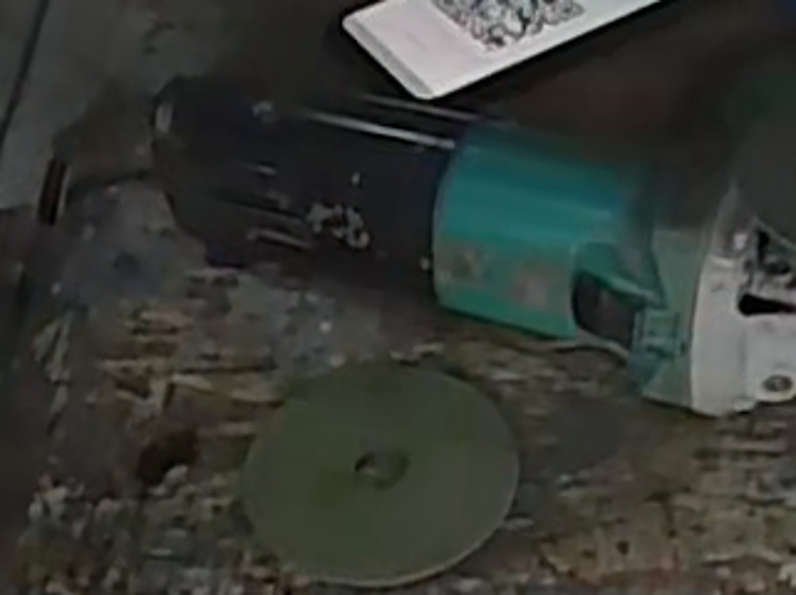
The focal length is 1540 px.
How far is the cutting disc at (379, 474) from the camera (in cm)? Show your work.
Edge pixels: (239, 477), (518, 477)
Physical size: about 8.7 cm
Apparent size = 518 - 239 = 279 px
Distance from the camera = focal length * physical size / apparent size = 1540 * 8.7 / 279 = 48.0 cm
